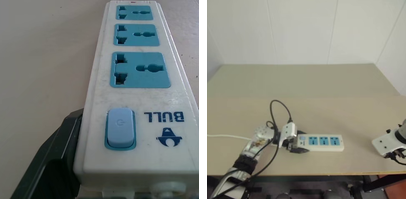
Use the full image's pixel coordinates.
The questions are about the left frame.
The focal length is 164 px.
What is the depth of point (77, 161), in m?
0.063
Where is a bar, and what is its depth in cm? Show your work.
Position in the image: (139, 83)
Opposite edges: (83, 120), (187, 82)
Span in pixels = sqrt((187 - 83)^2 + (120 - 82)^2) = 111 px
Real span: about 5.8 cm
Distance from the camera = focal length * real span / span in pixels = 164 * 5.8 / 111 = 8.6 cm
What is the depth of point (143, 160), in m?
0.062
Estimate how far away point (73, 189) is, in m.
0.065
